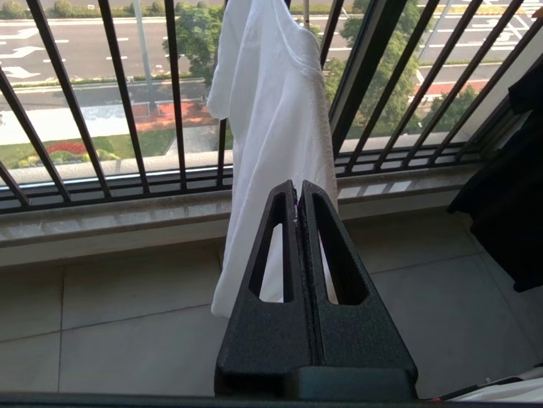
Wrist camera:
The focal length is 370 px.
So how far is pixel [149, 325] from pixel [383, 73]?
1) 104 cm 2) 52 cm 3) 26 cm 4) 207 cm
1)
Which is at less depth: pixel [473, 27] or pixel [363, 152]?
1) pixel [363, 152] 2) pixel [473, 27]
2)
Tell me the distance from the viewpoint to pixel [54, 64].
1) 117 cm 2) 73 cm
2)
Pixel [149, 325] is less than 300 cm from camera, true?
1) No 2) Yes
2)
